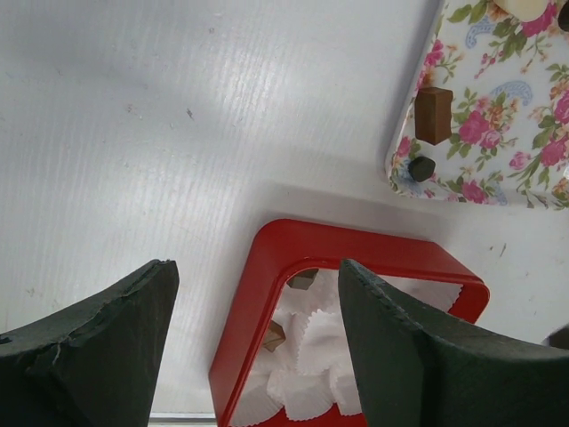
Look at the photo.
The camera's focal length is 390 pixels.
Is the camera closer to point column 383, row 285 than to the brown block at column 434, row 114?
Yes
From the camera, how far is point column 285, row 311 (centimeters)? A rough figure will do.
32 centimeters
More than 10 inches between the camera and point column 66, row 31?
No
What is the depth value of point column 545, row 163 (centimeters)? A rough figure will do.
34 centimeters
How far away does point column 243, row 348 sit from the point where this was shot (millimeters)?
277 millimeters
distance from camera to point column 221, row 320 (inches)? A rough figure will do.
12 inches
